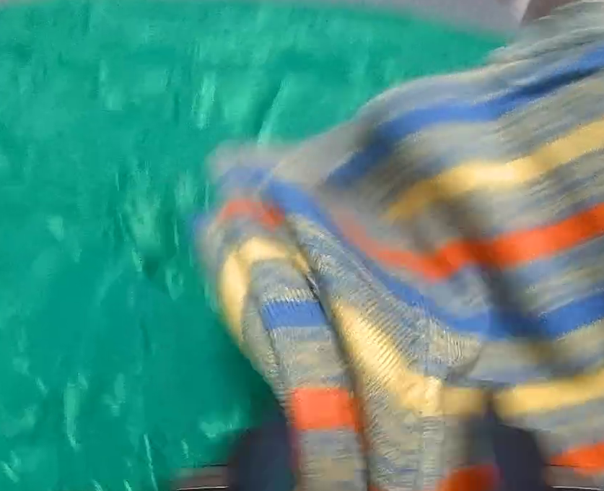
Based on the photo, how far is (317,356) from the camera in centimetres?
11.9

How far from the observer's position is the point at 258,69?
1.596 ft

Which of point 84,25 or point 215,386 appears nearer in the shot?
point 215,386

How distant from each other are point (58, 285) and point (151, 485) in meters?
0.136

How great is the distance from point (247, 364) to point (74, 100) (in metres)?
0.348

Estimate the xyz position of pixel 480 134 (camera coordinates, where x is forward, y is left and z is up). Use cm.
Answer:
(13.0, -5.5, 3.6)

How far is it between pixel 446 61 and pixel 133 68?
17.20 inches

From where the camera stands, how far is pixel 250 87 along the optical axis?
450 millimetres

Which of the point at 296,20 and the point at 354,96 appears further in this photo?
the point at 296,20

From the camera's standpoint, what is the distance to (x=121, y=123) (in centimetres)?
37.9

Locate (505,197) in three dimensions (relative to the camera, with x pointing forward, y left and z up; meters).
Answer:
(0.122, -0.060, 0.015)

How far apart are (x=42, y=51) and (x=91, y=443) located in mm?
546

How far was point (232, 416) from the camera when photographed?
206 millimetres

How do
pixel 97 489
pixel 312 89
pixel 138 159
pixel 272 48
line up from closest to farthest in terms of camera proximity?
pixel 97 489
pixel 138 159
pixel 312 89
pixel 272 48

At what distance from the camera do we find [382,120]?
0.143 metres

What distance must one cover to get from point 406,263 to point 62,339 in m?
0.195

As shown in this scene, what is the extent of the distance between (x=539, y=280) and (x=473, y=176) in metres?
0.037

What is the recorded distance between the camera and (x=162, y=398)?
0.682 feet

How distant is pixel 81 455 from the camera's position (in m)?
0.179

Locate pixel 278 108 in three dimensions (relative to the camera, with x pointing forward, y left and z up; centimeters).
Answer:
(42.2, 2.5, 13.3)

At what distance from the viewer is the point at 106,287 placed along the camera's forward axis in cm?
25.1

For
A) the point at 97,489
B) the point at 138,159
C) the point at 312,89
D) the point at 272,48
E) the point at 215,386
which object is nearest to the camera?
the point at 97,489

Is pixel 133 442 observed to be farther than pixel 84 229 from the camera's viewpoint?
No
